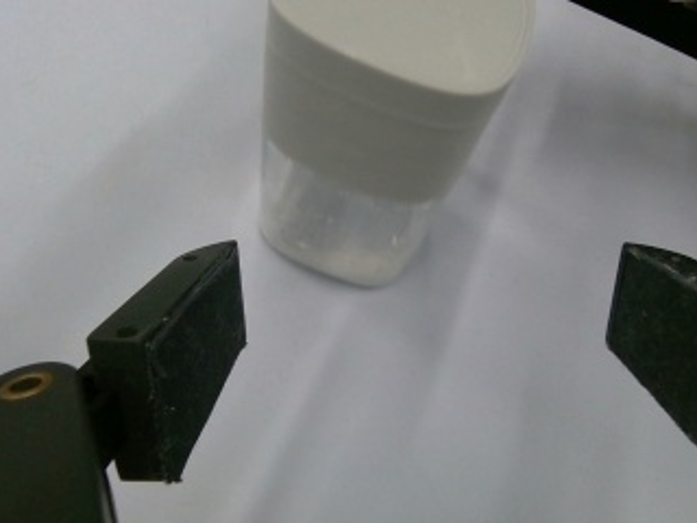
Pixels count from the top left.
- How far is the surface at (208, 487) away from the jug at pixel (386, 120)? Give it in cm. Reply in plain English.
- The segment joining the surface at (208, 487) and the jug at pixel (386, 120) has a length of 13.6 centimeters.
- Which of the surface at (7, 214) and the jug at pixel (386, 120) is the camera farther from? Reply in plain English.
- Seen from the camera, of the surface at (7, 214) and the jug at pixel (386, 120) the further one is the surface at (7, 214).
- Which would the camera see as farther away: the surface at (430, 310) or the surface at (208, 487)? Reply in plain English.
- In this photo, of the surface at (430, 310) and the surface at (208, 487), the more distant one is the surface at (430, 310).
